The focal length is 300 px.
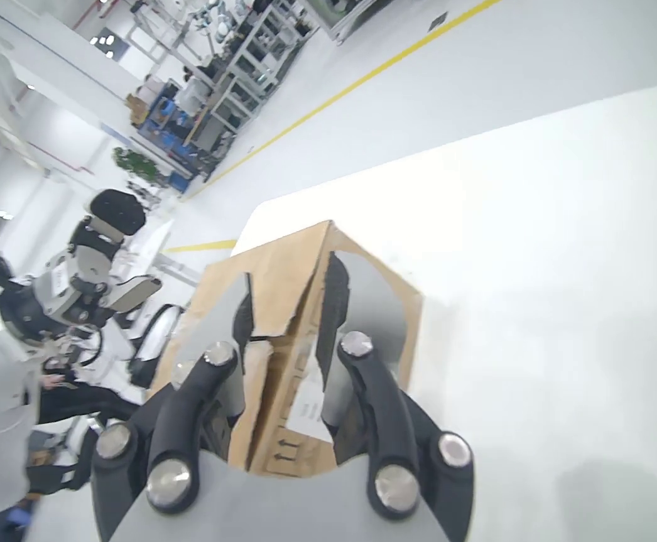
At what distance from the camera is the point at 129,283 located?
237 millimetres

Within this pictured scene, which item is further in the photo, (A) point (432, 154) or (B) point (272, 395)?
(A) point (432, 154)

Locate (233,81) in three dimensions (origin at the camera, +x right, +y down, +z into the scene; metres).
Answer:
(-1.466, -2.913, 4.548)

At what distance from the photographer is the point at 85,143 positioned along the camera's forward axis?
5793mm

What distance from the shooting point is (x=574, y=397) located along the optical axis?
0.760 feet

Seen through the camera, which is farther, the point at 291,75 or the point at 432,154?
the point at 291,75

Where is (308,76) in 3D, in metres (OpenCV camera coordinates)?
(-0.245, -2.295, 3.600)

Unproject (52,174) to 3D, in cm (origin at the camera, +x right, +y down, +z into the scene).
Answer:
(-585.6, -207.5, 566.2)

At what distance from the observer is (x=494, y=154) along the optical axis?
1.300 feet

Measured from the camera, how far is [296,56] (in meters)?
4.696

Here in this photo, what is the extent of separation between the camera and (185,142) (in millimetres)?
5133

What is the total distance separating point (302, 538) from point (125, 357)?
249.2 centimetres

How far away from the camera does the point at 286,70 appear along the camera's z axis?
4.755 metres

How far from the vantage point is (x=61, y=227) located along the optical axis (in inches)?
222.24

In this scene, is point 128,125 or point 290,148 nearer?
point 290,148

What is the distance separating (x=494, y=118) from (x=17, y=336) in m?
1.583

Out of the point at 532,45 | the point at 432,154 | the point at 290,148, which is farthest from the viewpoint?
the point at 290,148

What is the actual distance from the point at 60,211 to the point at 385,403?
809.3 centimetres

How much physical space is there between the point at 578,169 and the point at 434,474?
361mm

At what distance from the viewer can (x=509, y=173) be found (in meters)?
0.367

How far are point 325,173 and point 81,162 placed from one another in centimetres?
666.7

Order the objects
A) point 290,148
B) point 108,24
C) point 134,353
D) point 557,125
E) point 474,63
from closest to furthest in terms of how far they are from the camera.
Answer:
point 557,125, point 474,63, point 134,353, point 290,148, point 108,24

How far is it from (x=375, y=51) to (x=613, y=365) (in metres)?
2.952
